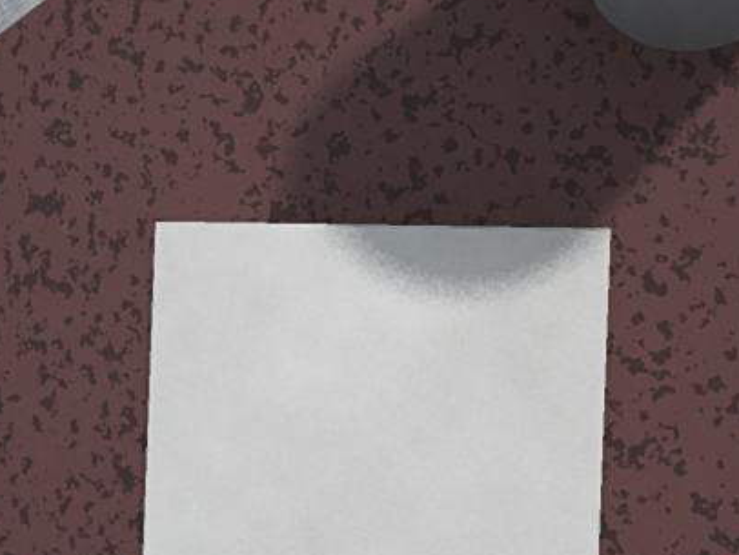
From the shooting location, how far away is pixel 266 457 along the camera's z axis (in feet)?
0.659

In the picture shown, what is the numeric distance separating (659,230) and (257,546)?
12.6cm

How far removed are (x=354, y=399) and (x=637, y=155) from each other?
9.2cm

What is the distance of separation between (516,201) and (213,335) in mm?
84

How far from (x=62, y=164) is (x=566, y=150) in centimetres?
14.9

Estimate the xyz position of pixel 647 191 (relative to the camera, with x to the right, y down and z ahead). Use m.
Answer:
(0.069, -0.021, 0.201)

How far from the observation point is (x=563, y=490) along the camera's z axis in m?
0.181

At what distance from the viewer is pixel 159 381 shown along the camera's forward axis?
0.210 metres

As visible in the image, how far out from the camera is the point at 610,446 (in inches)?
7.96

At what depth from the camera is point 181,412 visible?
0.681ft

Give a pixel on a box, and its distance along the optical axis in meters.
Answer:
(375, 468), 0.193 meters

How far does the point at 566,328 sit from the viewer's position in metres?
0.181

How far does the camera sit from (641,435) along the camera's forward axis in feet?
0.657

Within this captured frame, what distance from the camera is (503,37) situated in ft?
0.697

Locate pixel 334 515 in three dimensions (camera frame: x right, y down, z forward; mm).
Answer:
(-9, 57, 195)
